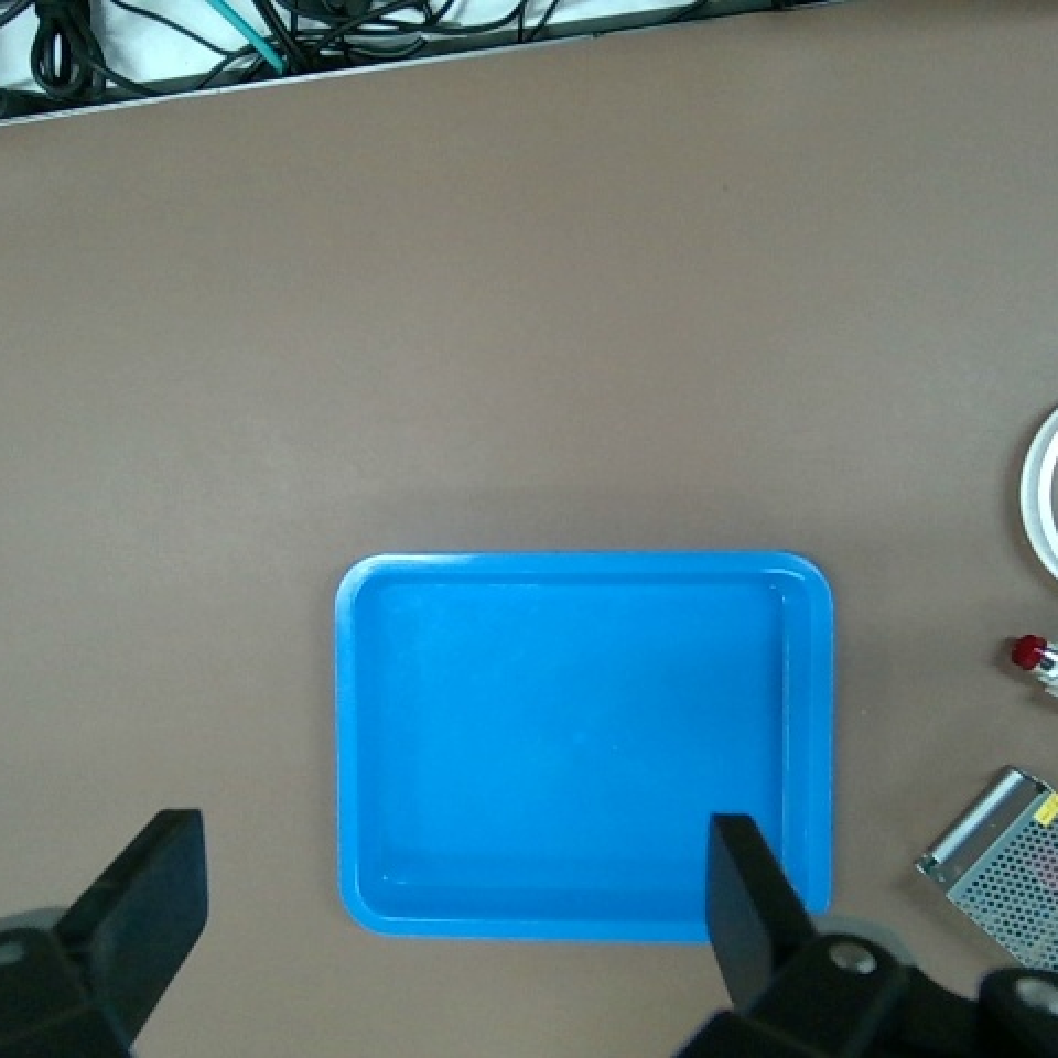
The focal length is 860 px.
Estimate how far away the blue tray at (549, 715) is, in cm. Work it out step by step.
Physical size ≈ 33.4 cm
Edges: (340, 747), (829, 747)
Apparent size = 829 - 340 = 489 px
Distance = focal length * physical size / apparent size = 860 * 33.4 / 489 = 58.7 cm
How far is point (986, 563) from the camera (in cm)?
58.8
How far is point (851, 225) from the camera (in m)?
0.588
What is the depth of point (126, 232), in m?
0.613
